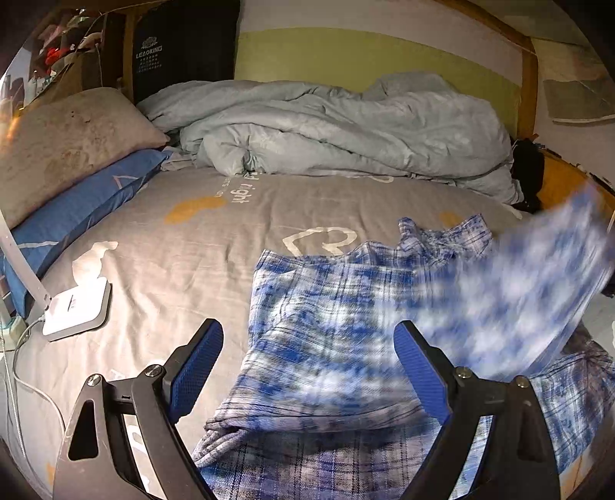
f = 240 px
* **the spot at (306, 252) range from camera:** 35.7cm
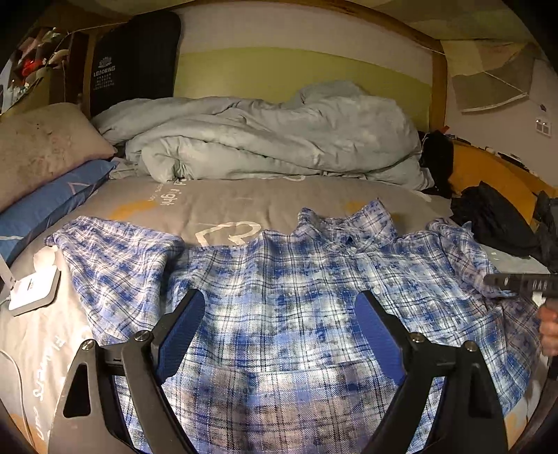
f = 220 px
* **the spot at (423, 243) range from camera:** 33.3cm
